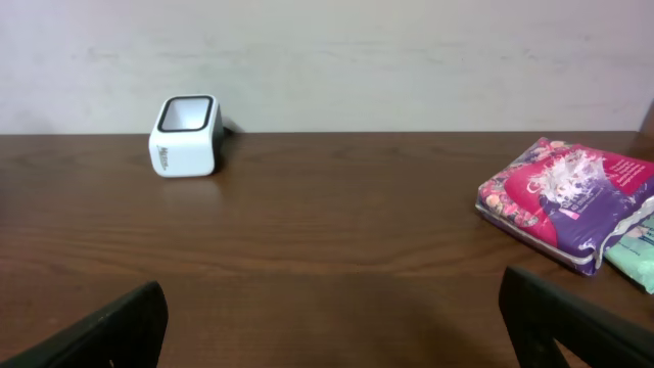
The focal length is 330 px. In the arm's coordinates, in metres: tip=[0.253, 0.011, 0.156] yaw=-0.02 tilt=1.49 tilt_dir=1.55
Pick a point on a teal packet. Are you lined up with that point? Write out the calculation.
Teal packet: pixel (629, 255)
Where the gripper would land if it went straight down: below the picture
Error right in the picture: about 0.281 m
Error up in the picture: about 0.169 m
Picture right, in the arm's axes = (cos(yaw), sin(yaw)) = (cos(-0.02), sin(-0.02)) = (1.000, -0.020)
Picture up, in the arm's axes = (-sin(yaw), cos(yaw)) = (0.020, 1.000)
Move = error right * picture right + error up * picture up = 0.281 * (1.000, -0.020) + 0.169 * (0.020, 1.000) = (0.284, 0.163) m
New position = tip + move = (0.253, 0.011) + (0.284, 0.163) = (0.537, 0.174) m
Length of the move = sqrt(0.284^2 + 0.163^2) = 0.327 m
Lined up (within 0.02 m)? 0.327 >= 0.02, so no
